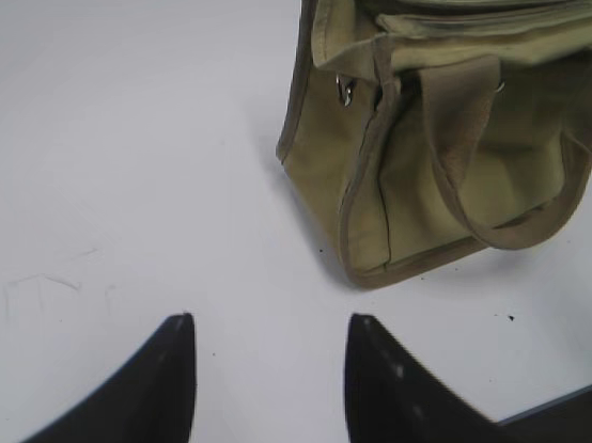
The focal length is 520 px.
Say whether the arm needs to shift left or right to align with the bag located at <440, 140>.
right

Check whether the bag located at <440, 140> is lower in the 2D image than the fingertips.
no

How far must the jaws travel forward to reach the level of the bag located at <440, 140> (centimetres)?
20.6 centimetres

